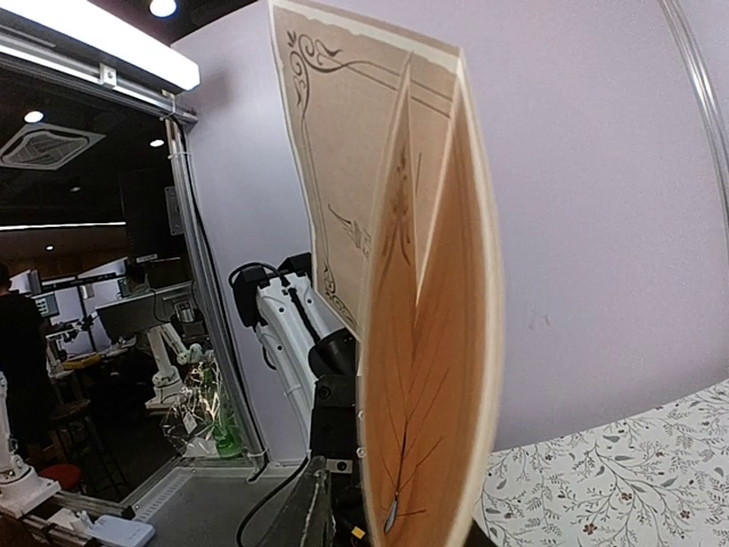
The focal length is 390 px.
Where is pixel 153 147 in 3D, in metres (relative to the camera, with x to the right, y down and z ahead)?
(-2.356, -1.372, 3.714)

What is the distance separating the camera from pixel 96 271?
3673 millimetres

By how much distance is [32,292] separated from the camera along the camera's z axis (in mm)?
2444

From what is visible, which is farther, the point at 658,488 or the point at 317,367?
the point at 658,488

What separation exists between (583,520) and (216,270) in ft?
2.379

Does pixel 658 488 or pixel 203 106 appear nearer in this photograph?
pixel 658 488

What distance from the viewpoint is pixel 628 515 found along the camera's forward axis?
0.341 m

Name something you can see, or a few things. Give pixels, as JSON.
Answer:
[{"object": "letter", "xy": [434, 342]}]

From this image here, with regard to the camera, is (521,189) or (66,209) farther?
(66,209)

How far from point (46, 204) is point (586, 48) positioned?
530.2 cm

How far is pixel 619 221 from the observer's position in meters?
0.570

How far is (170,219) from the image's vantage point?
807 mm

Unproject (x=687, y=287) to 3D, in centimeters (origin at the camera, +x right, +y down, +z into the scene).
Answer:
(60.1, 3.0, 55.5)

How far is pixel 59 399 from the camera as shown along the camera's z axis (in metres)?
2.259

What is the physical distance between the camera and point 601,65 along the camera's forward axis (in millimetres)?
537

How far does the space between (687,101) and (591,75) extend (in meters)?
0.217

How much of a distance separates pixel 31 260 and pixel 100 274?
46.35 inches

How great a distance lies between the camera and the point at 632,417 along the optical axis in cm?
54.1
